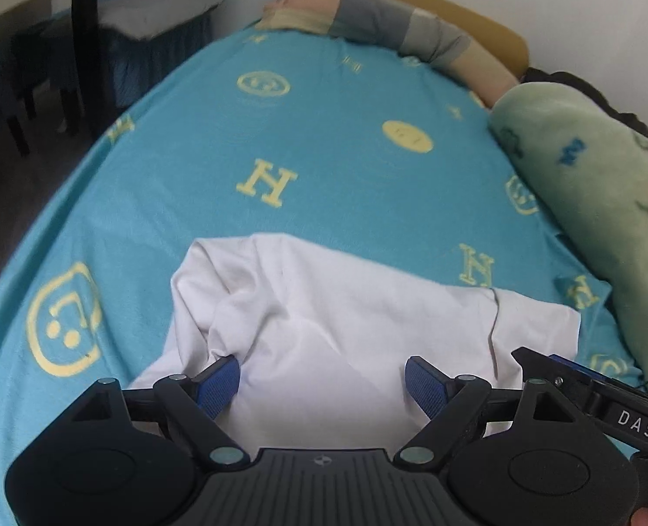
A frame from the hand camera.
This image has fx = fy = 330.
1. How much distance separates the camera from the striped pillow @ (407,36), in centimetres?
The depth is 58.8 centimetres.
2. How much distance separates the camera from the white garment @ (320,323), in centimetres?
The depth is 15.7 centimetres.
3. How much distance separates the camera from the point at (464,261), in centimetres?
The depth is 26.4 centimetres.
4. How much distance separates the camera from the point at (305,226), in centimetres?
The depth is 23.9 centimetres.
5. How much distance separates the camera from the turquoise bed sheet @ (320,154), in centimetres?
The depth is 30.3 centimetres.
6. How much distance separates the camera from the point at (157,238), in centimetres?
The depth is 20.3 centimetres.
